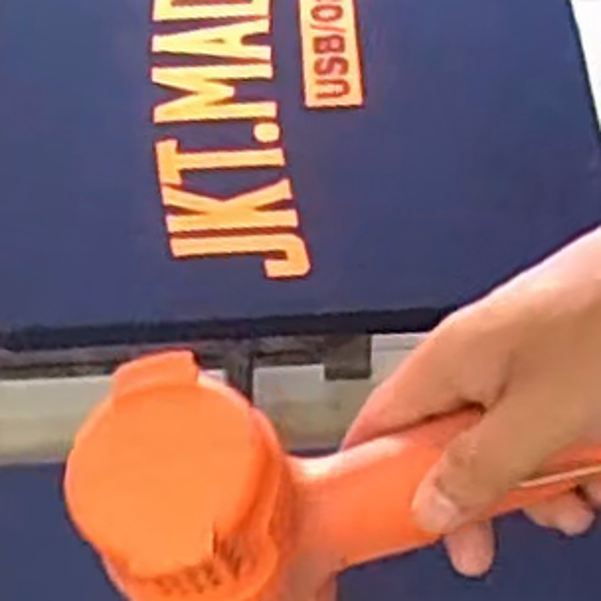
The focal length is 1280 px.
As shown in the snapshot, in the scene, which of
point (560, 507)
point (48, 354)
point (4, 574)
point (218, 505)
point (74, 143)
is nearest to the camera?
point (218, 505)

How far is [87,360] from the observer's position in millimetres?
681

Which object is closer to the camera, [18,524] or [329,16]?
[18,524]

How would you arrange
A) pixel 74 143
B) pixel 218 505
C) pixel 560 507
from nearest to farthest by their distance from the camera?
pixel 218 505 → pixel 560 507 → pixel 74 143

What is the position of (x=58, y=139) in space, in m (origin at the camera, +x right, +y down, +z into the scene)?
(-0.142, -0.095, 0.752)

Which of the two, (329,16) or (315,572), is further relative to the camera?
(329,16)

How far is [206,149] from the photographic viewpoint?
75.6 centimetres

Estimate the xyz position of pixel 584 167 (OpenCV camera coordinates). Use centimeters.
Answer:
(16.5, -7.7, 73.4)

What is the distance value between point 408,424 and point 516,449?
0.152ft

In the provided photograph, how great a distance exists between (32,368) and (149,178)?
0.450 ft

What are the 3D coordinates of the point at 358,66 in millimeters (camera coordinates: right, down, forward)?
(36, -145, 785)

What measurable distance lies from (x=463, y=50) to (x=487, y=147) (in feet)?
0.245

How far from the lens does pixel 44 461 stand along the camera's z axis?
64.9 centimetres

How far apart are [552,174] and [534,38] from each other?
4.23 inches

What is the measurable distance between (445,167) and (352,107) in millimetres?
70

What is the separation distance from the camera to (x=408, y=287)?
70.0cm

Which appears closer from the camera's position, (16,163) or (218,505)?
(218,505)

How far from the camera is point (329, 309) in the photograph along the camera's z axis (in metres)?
0.694

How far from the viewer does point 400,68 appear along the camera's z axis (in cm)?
78.7

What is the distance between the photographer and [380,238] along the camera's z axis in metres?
0.720

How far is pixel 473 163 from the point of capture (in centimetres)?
74.6

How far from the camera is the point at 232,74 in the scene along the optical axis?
79.0 centimetres

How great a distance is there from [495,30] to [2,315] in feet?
1.146
